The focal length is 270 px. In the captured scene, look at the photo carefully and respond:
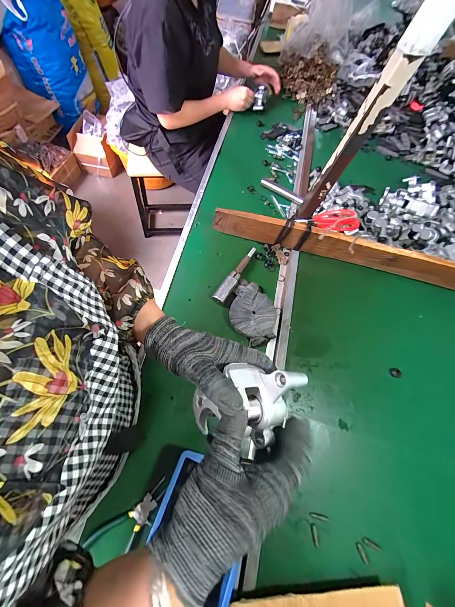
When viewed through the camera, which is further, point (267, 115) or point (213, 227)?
point (267, 115)

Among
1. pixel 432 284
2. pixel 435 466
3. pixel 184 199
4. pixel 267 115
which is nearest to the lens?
pixel 435 466

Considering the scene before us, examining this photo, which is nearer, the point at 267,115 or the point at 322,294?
the point at 322,294

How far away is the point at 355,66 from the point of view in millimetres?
994

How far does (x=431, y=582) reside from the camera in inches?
21.72

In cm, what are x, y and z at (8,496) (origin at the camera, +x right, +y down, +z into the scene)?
(-13.3, 11.2, 16.3)

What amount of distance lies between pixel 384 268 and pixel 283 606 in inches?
26.05

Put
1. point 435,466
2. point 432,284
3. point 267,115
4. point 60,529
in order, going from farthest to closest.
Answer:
point 267,115 > point 432,284 > point 435,466 > point 60,529

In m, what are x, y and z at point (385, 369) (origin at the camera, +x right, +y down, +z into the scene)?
(0.335, 0.129, 0.651)

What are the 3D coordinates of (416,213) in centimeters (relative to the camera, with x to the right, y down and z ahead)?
(49.9, -25.8, 75.1)

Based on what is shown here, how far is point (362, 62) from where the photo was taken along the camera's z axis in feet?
3.240

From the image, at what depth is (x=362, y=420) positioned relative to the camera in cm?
60.9

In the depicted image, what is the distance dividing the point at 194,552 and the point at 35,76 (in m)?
2.031

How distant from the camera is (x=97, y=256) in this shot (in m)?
0.307

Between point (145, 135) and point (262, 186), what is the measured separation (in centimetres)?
50.2

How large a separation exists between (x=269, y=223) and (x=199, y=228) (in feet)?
0.611

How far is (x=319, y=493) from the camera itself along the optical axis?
554 millimetres

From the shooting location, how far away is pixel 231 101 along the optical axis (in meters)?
0.798

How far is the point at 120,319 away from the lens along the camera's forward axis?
0.288m

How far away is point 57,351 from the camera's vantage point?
194 millimetres

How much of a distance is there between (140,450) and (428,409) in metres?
0.584

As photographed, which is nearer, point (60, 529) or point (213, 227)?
point (60, 529)

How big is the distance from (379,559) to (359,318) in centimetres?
41.9
